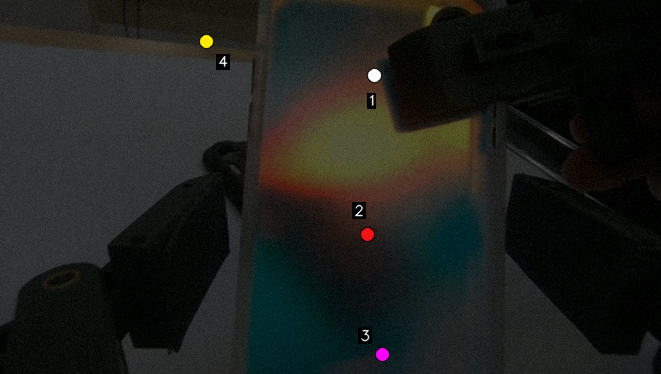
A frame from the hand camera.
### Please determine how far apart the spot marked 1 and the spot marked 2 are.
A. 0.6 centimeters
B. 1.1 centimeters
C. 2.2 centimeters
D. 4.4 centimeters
D.

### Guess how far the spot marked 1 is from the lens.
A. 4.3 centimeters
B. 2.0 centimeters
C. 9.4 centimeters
C.

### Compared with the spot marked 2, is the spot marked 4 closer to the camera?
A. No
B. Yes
A.

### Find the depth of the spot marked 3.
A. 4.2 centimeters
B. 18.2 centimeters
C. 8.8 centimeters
C.

